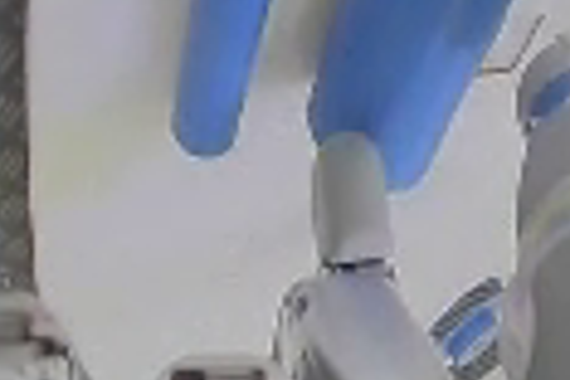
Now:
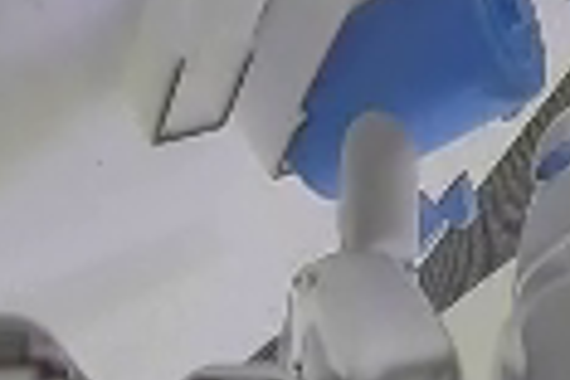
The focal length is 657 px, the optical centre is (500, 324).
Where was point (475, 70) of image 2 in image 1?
moved
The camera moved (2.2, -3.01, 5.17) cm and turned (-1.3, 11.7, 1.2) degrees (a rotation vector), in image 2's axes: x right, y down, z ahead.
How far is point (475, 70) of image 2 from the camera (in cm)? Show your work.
Match in image 1: it moved, so can't triangulate
Depth by eye: about 12.9 cm
